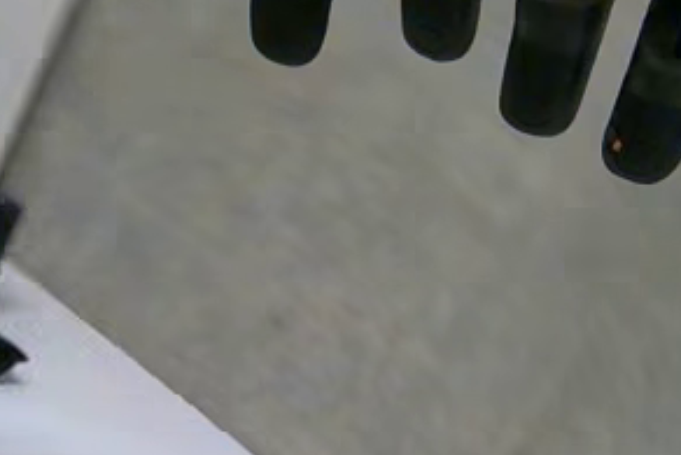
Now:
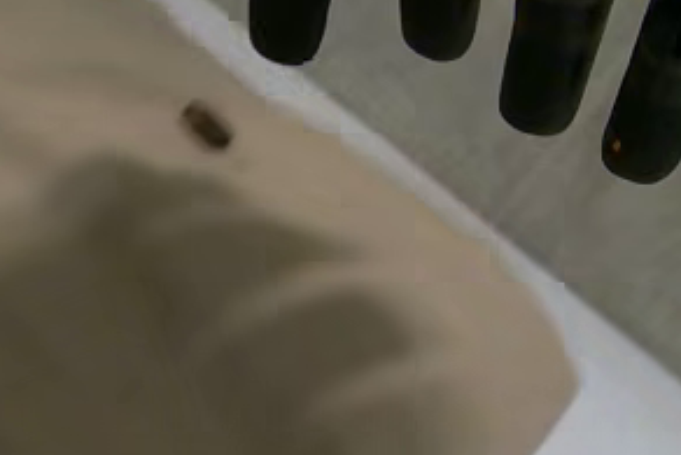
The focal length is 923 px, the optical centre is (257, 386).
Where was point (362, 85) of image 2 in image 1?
[275, 434]
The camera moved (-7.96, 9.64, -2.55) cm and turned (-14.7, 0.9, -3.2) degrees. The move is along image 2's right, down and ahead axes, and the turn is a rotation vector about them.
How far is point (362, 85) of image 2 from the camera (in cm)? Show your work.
In image 1: (275, 434)
Lens distortion: small
With the camera's turn undone = (275, 434) rotated by (14.7, -0.9, 3.2) degrees = (265, 195)
Parallax in y = 195 - 85 = 110 px
Pixels from centre = 195 - 386 = -191 px
Depth = (focal length * move down - pixels from centre * move ahead) / parallax = (923 * 9.64 - (-191) * (-2.55)) / 110 = (8897.72 - 487.05) / 110 = 8410.67 / 110 = 76.5 cm
